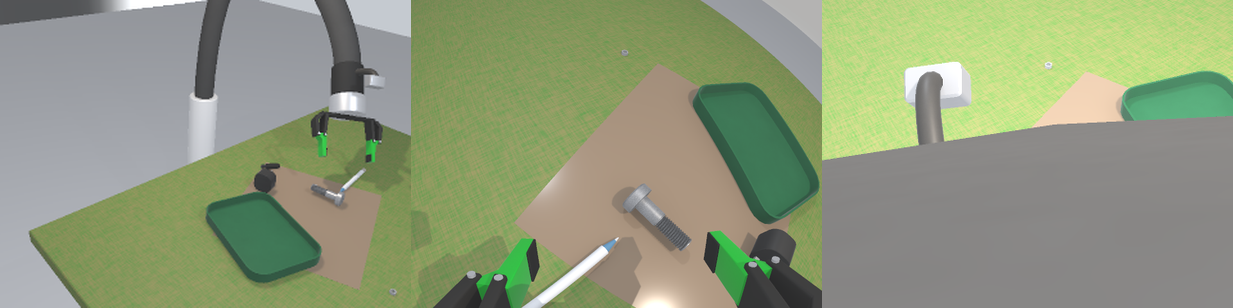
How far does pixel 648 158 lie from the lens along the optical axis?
282 mm

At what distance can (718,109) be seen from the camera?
0.348 metres

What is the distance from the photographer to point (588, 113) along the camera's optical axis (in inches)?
11.80

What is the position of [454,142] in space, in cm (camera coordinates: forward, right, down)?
(24.4, -18.3, -1.3)

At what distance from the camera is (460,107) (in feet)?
0.883

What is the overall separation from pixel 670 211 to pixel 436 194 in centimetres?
24.3

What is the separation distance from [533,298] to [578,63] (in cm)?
30.2

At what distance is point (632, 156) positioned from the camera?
0.914 ft

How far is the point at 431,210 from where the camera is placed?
0.200 metres

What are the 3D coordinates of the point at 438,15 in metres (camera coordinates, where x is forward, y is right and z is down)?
(0.374, -0.365, -0.290)

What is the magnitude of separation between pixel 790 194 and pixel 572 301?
1.010 ft

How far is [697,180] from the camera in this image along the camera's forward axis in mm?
279

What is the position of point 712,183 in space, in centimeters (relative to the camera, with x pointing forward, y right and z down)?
(28.1, 11.3, 3.4)

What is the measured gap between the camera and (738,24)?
225.0 centimetres

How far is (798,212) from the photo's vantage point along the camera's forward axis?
28.4 cm

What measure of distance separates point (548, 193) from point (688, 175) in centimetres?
15.5
